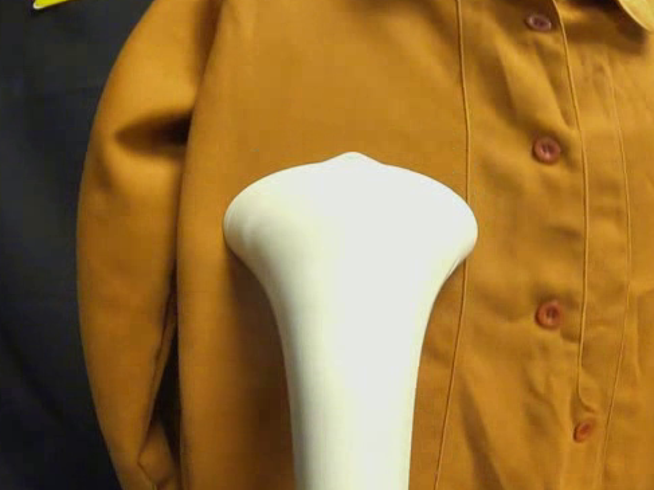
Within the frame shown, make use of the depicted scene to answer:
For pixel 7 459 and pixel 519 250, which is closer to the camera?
pixel 519 250

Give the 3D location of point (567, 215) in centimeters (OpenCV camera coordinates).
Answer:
(12.1, -2.3, 20.2)

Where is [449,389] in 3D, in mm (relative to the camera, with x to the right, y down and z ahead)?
(60, 79, 196)

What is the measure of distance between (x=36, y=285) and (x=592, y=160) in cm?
69.4

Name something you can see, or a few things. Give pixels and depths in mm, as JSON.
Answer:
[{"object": "brown jacket", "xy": [505, 235], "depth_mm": 202}, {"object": "garment steamer", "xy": [349, 367], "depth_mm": 114}]

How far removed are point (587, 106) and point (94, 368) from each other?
31.2 cm

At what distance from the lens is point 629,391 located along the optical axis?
193 millimetres

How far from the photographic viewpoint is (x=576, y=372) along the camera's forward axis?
195mm

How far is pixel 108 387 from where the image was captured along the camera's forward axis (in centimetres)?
20.1

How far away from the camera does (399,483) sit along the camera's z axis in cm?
10.2

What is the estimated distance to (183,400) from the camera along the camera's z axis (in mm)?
188

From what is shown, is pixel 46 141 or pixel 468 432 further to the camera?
pixel 46 141

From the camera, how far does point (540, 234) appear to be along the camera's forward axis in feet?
0.663

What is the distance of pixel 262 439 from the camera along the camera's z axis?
186mm

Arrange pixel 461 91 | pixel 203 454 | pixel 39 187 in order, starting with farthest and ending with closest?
pixel 39 187 → pixel 461 91 → pixel 203 454

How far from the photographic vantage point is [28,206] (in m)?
0.567

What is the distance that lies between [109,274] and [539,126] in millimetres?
227

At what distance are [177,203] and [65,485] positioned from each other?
29.47 inches
